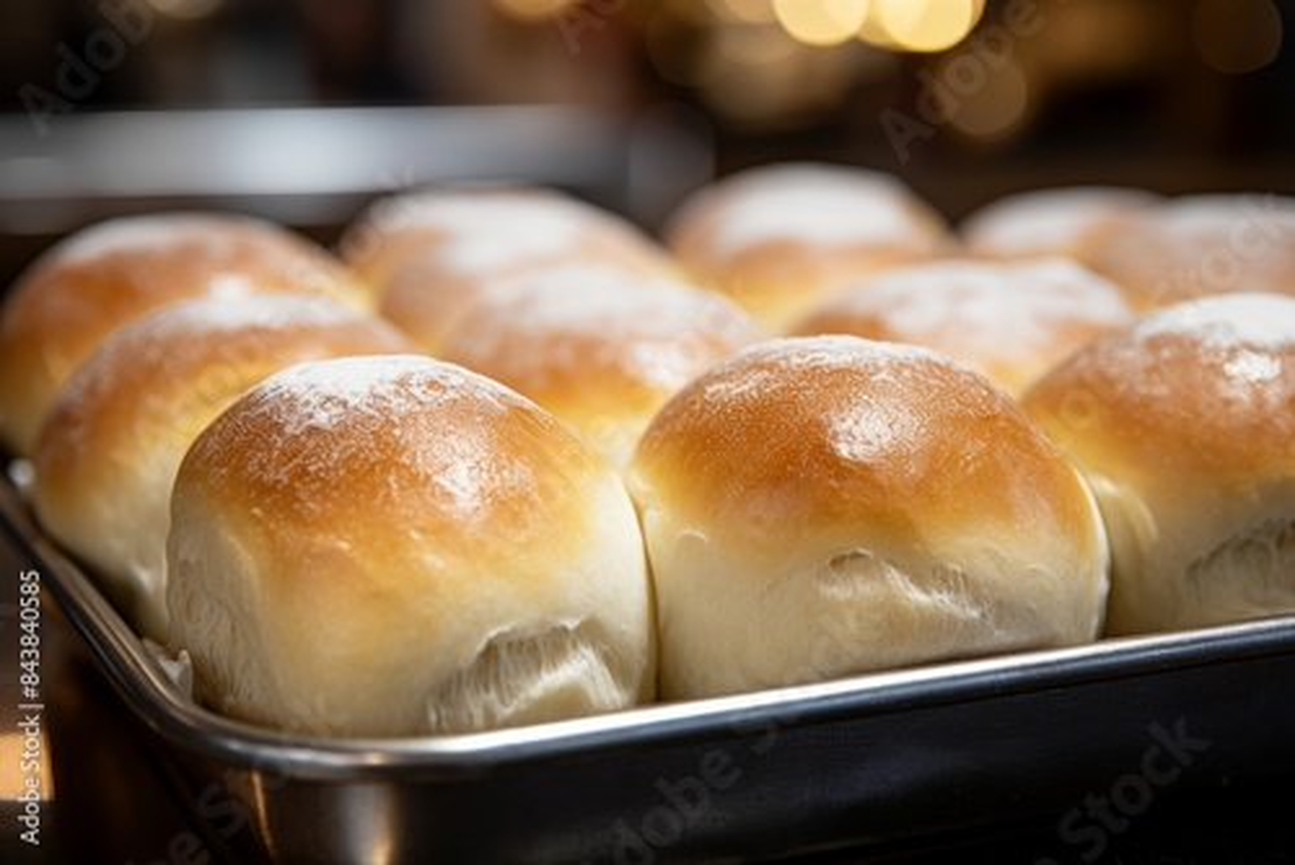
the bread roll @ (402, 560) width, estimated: 7.5 centimetres.
